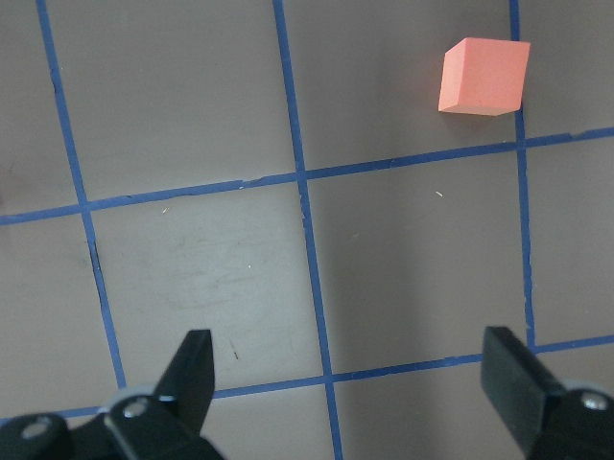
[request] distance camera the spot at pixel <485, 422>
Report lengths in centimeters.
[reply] 53.6
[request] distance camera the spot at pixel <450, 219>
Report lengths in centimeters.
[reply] 49.7
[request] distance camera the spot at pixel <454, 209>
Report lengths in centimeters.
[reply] 49.6
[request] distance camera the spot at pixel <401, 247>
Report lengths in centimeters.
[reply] 50.2
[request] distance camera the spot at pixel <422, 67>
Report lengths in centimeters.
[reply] 47.2
